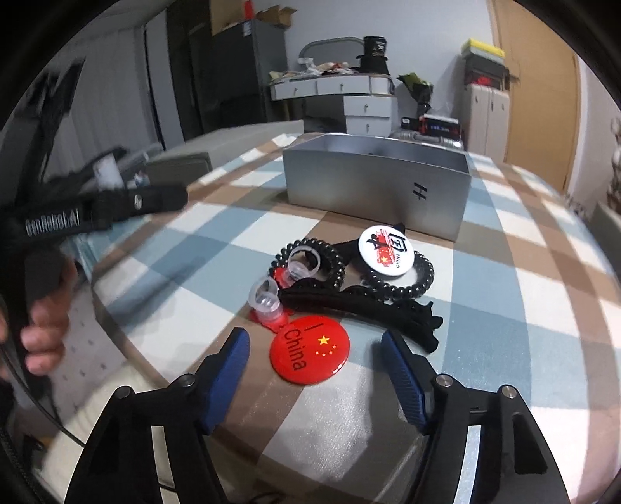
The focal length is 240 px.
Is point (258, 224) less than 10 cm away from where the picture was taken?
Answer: no
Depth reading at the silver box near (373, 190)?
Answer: ~20.9 cm
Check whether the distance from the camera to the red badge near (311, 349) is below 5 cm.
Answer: no
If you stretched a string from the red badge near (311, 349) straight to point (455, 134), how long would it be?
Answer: ~150.2 cm
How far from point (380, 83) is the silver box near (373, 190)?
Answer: ~164.1 cm
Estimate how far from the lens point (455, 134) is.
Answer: ~106.5 cm
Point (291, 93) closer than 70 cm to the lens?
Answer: no
